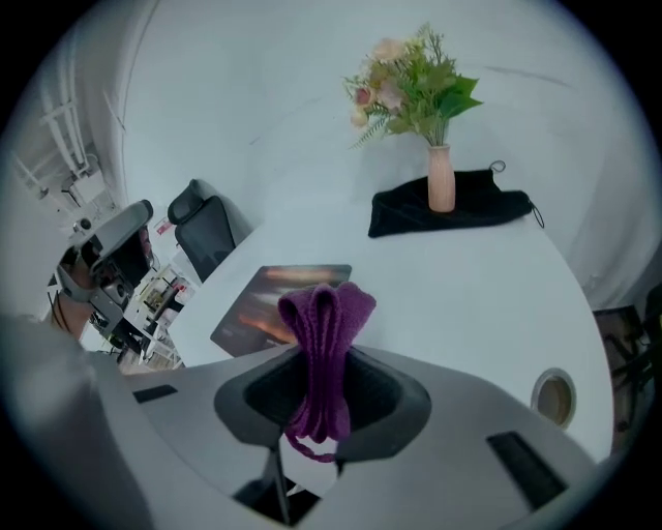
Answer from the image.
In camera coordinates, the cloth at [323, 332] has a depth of 9.5 centimeters.
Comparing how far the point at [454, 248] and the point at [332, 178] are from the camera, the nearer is the point at [454, 248].
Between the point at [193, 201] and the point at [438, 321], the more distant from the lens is the point at [193, 201].
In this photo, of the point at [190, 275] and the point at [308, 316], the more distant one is the point at [190, 275].
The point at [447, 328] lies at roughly 14.0 centimeters from the camera.
